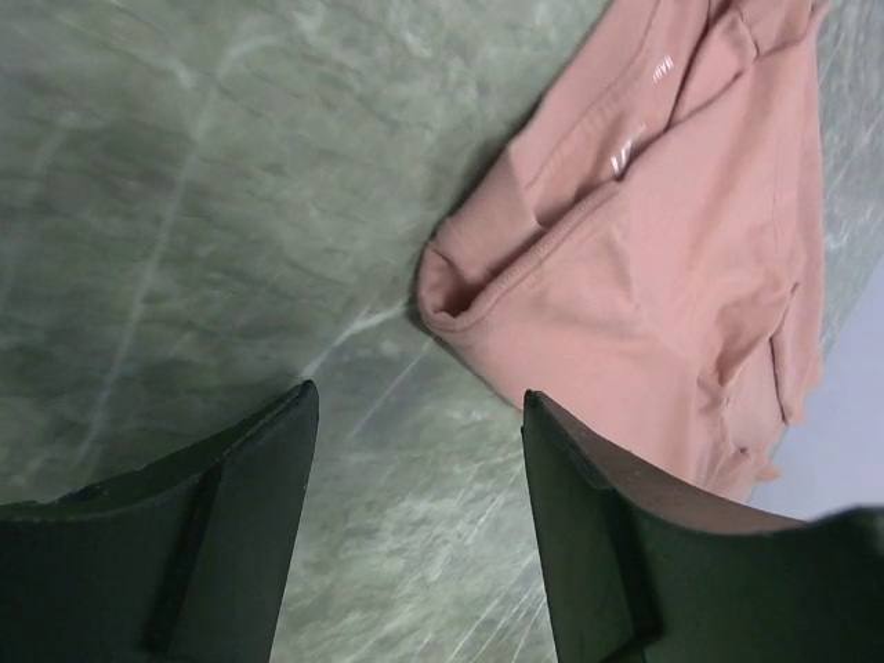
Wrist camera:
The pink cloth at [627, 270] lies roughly 10.9 cm from the fingertips.
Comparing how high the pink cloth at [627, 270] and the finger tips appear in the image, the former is higher.
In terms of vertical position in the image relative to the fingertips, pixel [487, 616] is further down.
